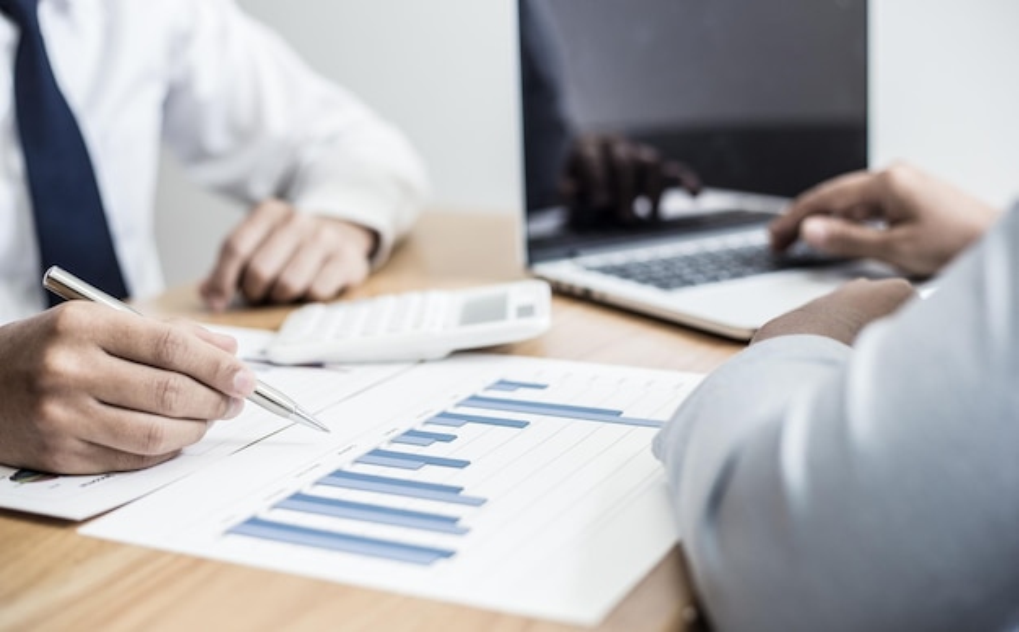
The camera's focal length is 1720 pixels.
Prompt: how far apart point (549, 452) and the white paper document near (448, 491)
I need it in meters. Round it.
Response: Approximately 0.06 m

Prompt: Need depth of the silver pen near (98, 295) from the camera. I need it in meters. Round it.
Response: Approximately 0.78 m

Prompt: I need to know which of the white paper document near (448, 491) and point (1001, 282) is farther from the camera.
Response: The white paper document near (448, 491)

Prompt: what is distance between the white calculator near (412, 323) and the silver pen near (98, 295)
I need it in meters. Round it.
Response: Approximately 0.18 m

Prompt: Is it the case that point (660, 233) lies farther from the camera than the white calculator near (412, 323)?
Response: Yes

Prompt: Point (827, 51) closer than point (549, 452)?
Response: No

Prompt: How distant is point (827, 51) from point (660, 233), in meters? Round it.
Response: Approximately 0.17 m

